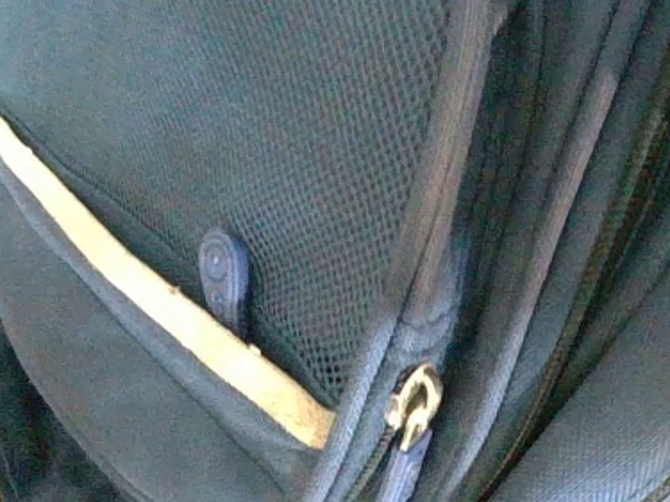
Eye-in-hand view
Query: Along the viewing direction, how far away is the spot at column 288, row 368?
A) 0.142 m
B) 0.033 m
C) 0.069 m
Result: A
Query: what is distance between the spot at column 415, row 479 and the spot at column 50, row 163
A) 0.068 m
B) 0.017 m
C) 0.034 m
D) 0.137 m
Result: D
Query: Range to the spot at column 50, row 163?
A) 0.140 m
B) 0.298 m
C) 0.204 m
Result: C
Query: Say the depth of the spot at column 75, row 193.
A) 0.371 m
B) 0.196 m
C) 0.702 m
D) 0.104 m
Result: B
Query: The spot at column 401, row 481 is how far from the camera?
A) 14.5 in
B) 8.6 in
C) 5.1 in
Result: C
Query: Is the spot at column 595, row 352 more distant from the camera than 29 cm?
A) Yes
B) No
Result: B
